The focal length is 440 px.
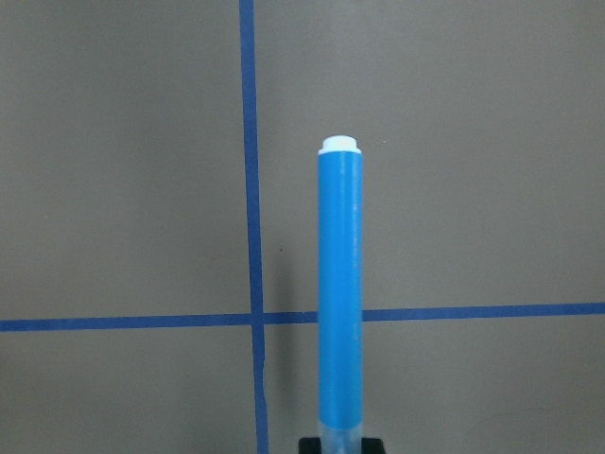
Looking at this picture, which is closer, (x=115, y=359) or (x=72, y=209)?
(x=72, y=209)

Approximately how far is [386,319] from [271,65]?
0.218 metres

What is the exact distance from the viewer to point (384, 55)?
1.058 ft

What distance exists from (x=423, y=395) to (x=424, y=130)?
0.221 m

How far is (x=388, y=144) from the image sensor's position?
0.334 m

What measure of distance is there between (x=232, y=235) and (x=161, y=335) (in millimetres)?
103

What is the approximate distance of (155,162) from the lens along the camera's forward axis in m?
0.333

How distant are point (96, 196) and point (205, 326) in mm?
134

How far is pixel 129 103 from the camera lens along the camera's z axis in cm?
32.6

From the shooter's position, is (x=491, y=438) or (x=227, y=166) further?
(x=491, y=438)

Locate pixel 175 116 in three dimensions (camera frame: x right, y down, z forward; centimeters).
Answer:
(-9.6, -8.2, 32.8)

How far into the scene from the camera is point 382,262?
0.350 meters

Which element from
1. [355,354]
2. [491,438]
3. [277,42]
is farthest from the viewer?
[491,438]

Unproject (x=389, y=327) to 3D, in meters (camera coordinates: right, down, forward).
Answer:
(0.072, 0.084, 0.360)

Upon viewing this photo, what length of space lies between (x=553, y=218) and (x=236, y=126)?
0.259m

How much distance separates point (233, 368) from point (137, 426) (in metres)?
0.099

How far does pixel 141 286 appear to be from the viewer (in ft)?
1.149

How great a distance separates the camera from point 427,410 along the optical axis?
373 millimetres

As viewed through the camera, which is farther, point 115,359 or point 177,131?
point 115,359

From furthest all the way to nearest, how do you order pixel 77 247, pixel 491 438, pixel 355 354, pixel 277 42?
1. pixel 491 438
2. pixel 77 247
3. pixel 277 42
4. pixel 355 354

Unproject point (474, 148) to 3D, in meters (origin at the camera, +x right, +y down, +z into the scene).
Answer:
(0.132, -0.059, 0.335)

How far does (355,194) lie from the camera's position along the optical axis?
13.5 cm

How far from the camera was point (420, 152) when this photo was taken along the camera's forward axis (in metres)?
0.335
